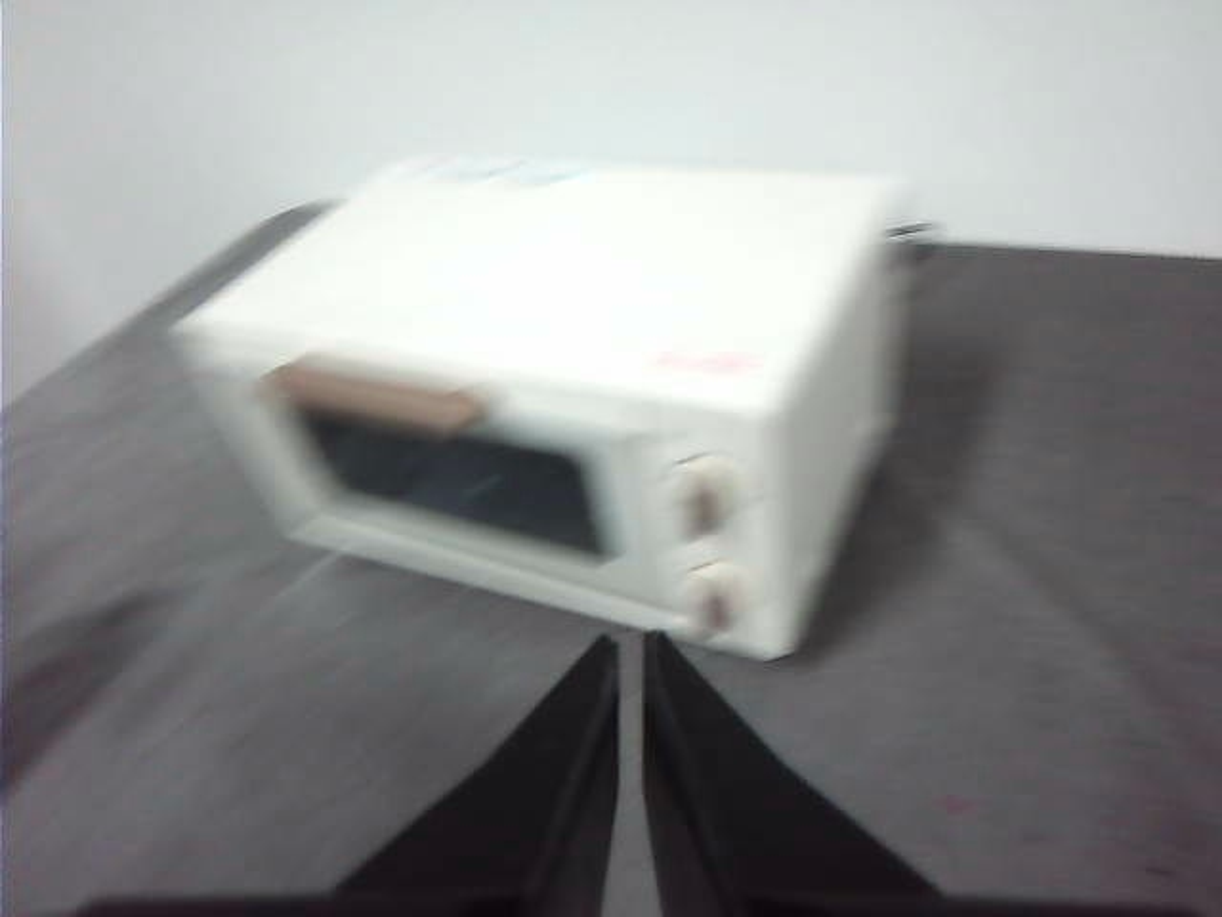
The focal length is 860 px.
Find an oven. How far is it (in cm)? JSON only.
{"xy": [575, 383], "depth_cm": 40.0}
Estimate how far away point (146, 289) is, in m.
1.356
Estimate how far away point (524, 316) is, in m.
0.446
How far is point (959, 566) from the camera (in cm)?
53.3
